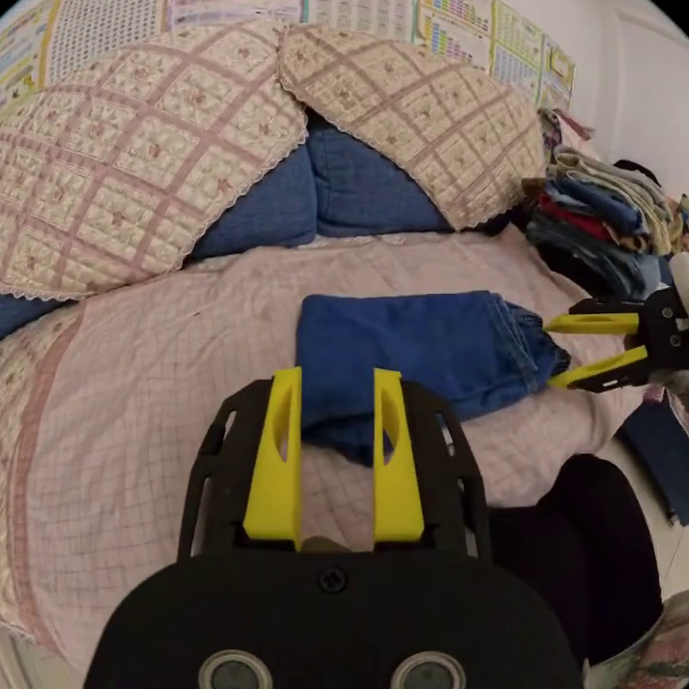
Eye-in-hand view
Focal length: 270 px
### How far from the camera would you say pixel (112, 378) is in centimeters?
about 32.8 cm

### What's the depth of pixel (281, 566) in this frame in centimeters?
about 4.4 cm

### Pixel (466, 180) or pixel (365, 304): which one is nearer the camera?
pixel (365, 304)

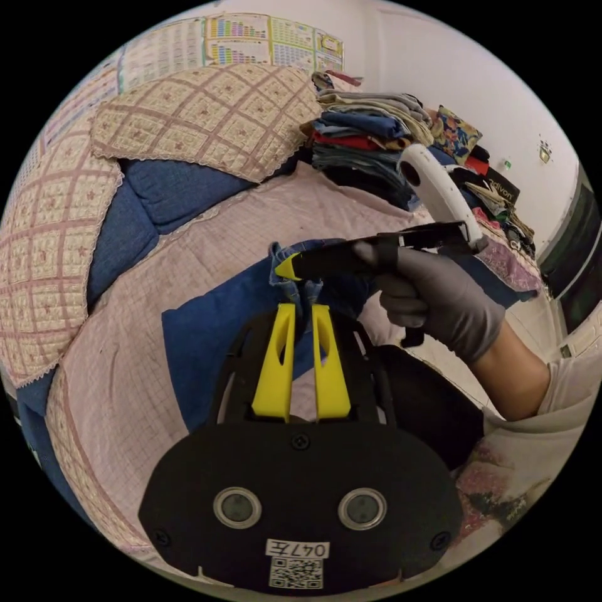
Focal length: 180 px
### How far from the camera would you say pixel (387, 303) is in centimeters?
about 14.8 cm

### What's the depth of pixel (202, 207) in this frame in centimeters?
about 52.7 cm

### Pixel (222, 258) or pixel (429, 377): which one is nearer the camera?
pixel (429, 377)

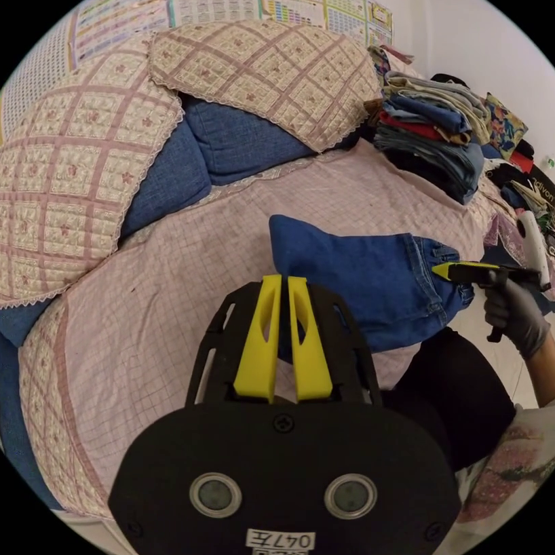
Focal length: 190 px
### How far from the camera would you say pixel (378, 214) is in centimeters?
about 47.0 cm

### What's the depth of pixel (385, 371) in this frame in centimeters?
about 26.6 cm

### Pixel (165, 300) or pixel (369, 152): which one is nearer the camera?
pixel (165, 300)

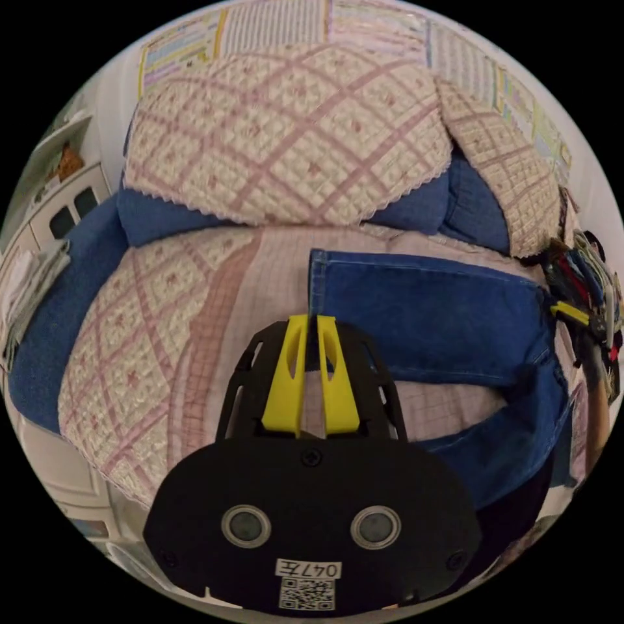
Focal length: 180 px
### How far from the camera would you say pixel (406, 392) is in centimeters?
about 23.6 cm

### What's the depth of pixel (346, 156) in this frame in centimeters?
about 33.1 cm

### Pixel (255, 197) or pixel (373, 405): which one is nearer the camera?
pixel (373, 405)

